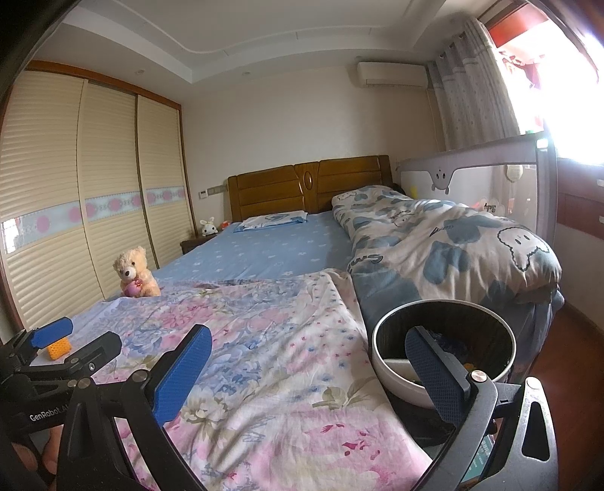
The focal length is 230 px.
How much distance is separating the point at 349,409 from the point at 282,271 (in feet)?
2.386

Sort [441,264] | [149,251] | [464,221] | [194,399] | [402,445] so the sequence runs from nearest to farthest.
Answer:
1. [402,445]
2. [194,399]
3. [441,264]
4. [464,221]
5. [149,251]

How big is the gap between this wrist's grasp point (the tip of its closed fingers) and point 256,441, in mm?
152

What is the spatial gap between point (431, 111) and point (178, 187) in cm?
311.6

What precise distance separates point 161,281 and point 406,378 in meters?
0.983

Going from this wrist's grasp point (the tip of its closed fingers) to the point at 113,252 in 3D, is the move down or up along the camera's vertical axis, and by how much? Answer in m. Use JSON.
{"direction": "up", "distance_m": 0.094}

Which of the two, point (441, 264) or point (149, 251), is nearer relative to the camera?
point (441, 264)

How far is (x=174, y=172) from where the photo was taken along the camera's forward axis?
2.263m

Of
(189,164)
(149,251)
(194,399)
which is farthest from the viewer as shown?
(189,164)

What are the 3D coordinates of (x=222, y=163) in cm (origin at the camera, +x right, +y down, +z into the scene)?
(-99.3, -111.8, 242.6)

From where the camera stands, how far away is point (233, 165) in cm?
242.5

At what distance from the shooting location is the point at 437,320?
334 mm

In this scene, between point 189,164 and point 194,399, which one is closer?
point 194,399

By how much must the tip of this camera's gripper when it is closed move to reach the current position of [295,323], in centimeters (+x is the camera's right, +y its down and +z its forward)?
(-2.2, 7.1, 25.2)

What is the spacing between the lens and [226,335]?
0.369 metres

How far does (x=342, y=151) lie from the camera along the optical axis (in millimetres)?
2301

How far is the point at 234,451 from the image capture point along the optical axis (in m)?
0.155

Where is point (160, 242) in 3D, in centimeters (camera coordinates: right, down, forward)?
(-149.0, -17.2, 201.9)

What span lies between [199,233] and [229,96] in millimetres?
1756

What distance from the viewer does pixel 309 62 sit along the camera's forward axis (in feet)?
6.184

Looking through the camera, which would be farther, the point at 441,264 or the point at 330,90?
the point at 330,90

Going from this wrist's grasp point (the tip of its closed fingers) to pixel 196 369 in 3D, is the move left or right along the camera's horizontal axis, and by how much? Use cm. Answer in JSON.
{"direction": "left", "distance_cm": 5.3}

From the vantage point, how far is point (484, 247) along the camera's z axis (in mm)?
419

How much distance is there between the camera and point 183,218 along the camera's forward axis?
8.044 feet

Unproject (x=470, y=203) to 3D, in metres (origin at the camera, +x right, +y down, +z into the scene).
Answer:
(0.871, -0.298, 0.993)

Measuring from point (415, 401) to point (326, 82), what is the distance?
2.869 m

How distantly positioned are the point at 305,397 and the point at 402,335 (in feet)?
0.628
